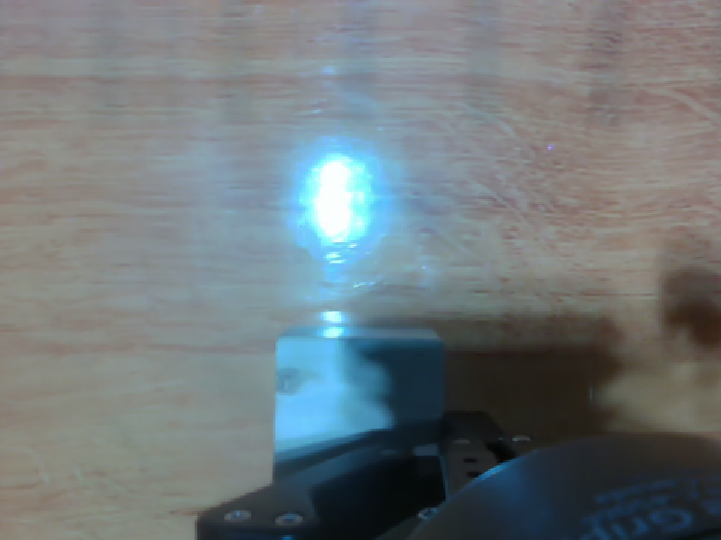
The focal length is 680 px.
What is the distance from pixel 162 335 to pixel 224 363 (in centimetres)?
2.5

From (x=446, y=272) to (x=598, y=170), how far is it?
6.6 cm

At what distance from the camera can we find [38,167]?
24.8 cm

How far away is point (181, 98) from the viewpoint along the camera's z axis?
0.249 metres

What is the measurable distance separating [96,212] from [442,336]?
0.135 m

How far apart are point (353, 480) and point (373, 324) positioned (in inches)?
4.95

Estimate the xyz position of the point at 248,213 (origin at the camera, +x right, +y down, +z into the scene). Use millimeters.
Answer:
(-41, -21, 249)

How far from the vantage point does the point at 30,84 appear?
0.248 meters

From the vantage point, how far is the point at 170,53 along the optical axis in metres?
0.249

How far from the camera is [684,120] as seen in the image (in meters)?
0.250

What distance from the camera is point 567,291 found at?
25.0 cm

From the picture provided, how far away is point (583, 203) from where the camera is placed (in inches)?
9.84

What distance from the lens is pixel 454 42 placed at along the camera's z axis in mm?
250

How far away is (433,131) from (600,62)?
0.065 metres

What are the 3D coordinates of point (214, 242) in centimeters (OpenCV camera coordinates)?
(-5.4, -1.0, 24.9)

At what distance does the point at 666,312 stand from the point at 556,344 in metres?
0.041

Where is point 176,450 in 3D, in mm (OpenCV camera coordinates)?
(-68, 67, 249)

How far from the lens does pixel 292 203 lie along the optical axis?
24.9 centimetres
